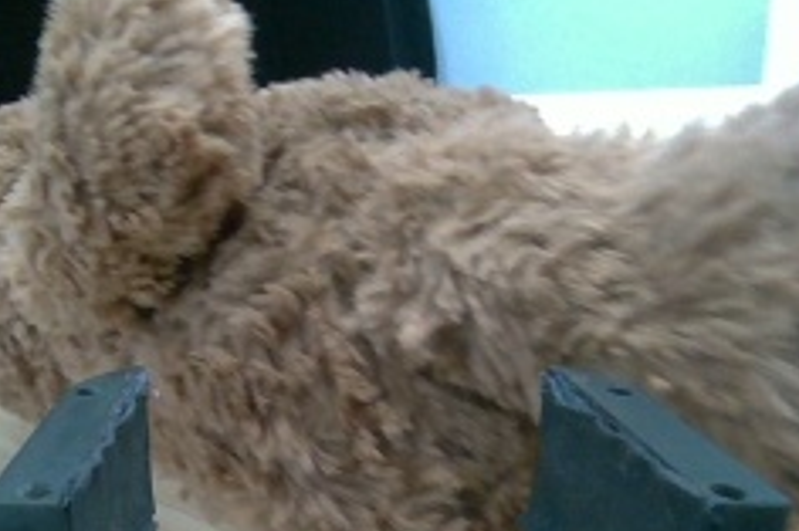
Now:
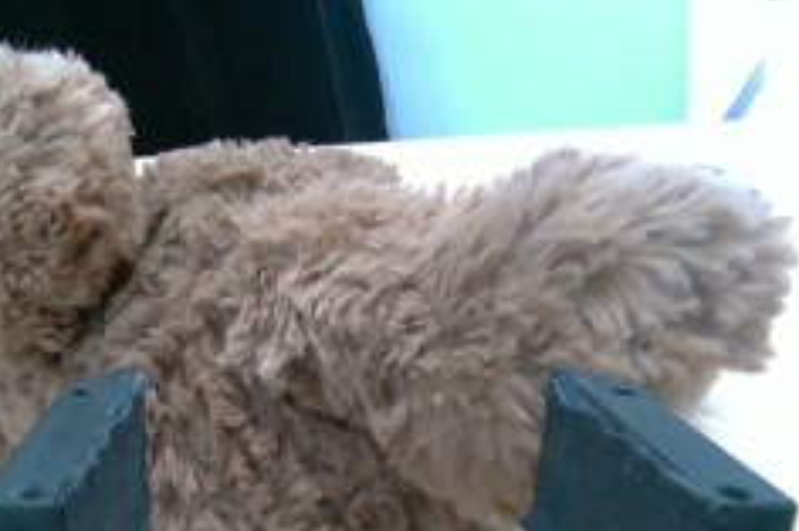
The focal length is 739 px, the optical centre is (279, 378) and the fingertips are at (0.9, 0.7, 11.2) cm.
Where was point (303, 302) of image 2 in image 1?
[461, 260]
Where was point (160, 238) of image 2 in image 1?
[275, 180]
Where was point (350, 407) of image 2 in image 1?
[504, 385]
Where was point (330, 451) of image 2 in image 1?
[469, 434]
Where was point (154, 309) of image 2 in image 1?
[271, 261]
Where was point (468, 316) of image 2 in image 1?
[711, 282]
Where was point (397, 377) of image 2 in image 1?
[590, 353]
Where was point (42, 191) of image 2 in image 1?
[160, 114]
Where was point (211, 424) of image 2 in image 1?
[337, 397]
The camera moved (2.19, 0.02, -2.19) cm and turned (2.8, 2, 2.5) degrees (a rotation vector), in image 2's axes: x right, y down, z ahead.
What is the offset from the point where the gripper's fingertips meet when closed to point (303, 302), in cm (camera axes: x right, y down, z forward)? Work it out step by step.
Same point in image 1: (461, 260)
Lens distortion: small
Without the rotation = (461, 260) rotated by (-2.8, -2, -2.5) degrees = (428, 290)
Shift in x = 428 - 303 = 125 px
Pixels from centre = 428 - 279 = 149 px
Depth = (focal length * move right - pixels from centre * move ahead) / shift = (739 * 2.19 - 149 * (-2.19)) / 125 = (1618.41 - (-326.31)) / 125 = 1944.72 / 125 = 15.6 cm
Right of the camera = (x - centre x) * depth / focal length = (303 - 279) * 15.6 / 739 = 0.5 cm
Down from the camera = (y - centre y) * depth / focal length = (302 - 378) * 15.6 / 739 = -1.6 cm
From the fingertips = (right, down, depth) - fingertips = (0.5, -1.6, 15.6) - (0.9, 0.7, 11.2) = (-0.4, -2.3, 4.4) cm
Would closing now pinch that exact spot? no
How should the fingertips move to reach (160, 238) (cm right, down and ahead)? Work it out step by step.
Same point in image 1: (275, 180)
Lens distortion: small
Without the rotation = (275, 180) rotated by (-2.8, -2, -2.5) degrees = (242, 219)
Shift in x = 242 - 160 = 82 px
Pixels from centre = 242 - 279 = -37 px
Depth = (focal length * move right - pixels from centre * move ahead) / shift = (739 * 2.19 - (-37) * (-2.19)) / 82 = (1618.41 - 81.03) / 82 = 1537.38 / 82 = 18.7 cm
Right of the camera = (x - centre x) * depth / focal length = (160 - 279) * 18.7 / 739 = -3.0 cm
Down from the camera = (y - centre y) * depth / focal length = (238 - 378) * 18.7 / 739 = -3.5 cm
From the fingertips = (right, down, depth) - fingertips = (-3.0, -3.5, 18.7) - (0.9, 0.7, 11.2) = (-3.9, -4.2, 7.5) cm
Would closing now pinch that exact spot? no
